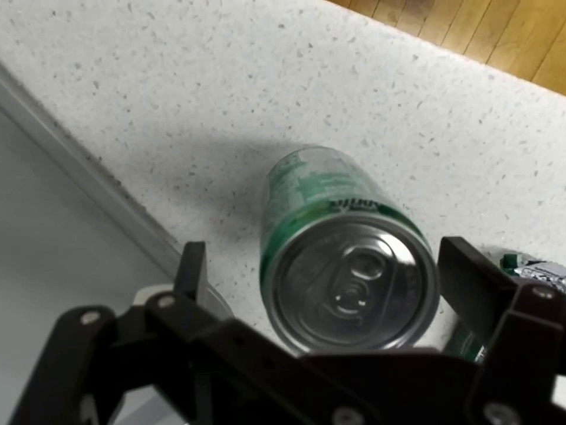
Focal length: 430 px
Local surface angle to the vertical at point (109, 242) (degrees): 90
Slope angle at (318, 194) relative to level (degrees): 90
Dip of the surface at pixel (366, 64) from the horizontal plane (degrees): 0
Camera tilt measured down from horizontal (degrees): 69
